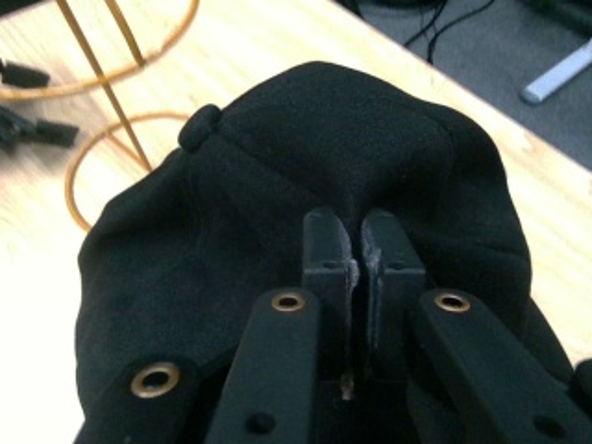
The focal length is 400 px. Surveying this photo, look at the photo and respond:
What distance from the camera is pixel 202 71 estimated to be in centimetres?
47.4

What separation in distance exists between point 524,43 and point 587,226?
1.363 metres

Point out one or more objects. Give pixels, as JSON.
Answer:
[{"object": "black cap", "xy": [285, 167]}, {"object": "wire stand", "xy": [121, 113]}]

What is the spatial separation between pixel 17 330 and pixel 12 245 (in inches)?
3.19

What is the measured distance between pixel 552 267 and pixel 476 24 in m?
1.453

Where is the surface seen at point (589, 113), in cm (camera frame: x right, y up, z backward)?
(93.2, 34.4, -124.3)

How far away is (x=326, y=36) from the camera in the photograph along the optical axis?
0.511 meters

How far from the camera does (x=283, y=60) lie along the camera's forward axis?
0.485m

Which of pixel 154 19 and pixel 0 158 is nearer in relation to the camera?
pixel 0 158

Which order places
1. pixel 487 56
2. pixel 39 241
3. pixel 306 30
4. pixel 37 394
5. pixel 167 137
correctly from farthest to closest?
pixel 487 56 → pixel 306 30 → pixel 167 137 → pixel 39 241 → pixel 37 394

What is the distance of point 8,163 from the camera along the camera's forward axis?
402 millimetres

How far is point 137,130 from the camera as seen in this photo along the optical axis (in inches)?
16.86

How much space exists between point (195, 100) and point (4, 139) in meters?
0.182

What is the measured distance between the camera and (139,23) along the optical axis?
20.68 inches

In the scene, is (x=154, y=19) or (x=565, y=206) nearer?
(x=565, y=206)

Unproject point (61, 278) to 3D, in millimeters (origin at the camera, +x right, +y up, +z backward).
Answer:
(-197, -48, -343)

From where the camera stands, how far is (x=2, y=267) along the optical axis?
0.348 metres

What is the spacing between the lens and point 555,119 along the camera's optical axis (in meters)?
1.232
